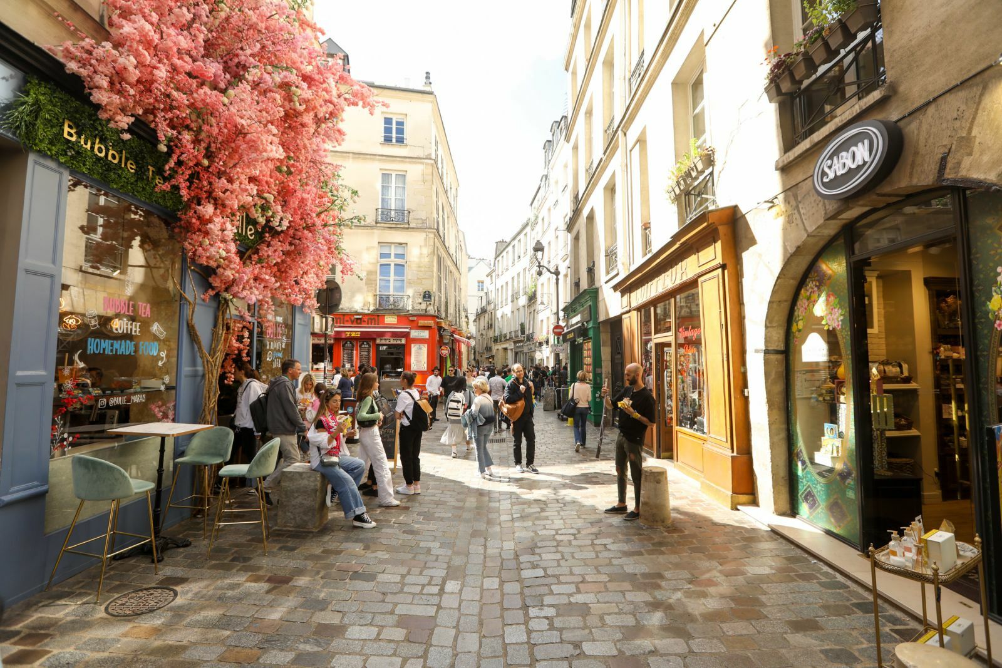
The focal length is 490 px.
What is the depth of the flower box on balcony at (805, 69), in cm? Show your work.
Endpoints: (792, 74), (813, 60)
Physical span ≈ 24.9 cm
Apparent span = √((813 − 792)² + (74 − 60)²) = 25 px
Distance from the camera = focal length × physical span ÷ apparent span = 490 × 24.9 ÷ 25 = 488.0 cm
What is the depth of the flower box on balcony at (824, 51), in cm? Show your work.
Endpoints: (813, 42), (830, 62)
Physical span ≈ 24.4 cm
Apparent span = √((830 − 813)² + (62 − 42)²) = 26 px
Distance from the camera = focal length × physical span ÷ apparent span = 490 × 24.4 ÷ 26 = 459.8 cm
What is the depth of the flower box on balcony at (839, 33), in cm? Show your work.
Endpoints: (829, 24), (847, 46)
Physical span ≈ 25.1 cm
Apparent span = √((847 − 829)² + (46 − 24)²) = 28 px
Distance from the camera = focal length × physical span ÷ apparent span = 490 × 25.1 ÷ 28 = 439.2 cm
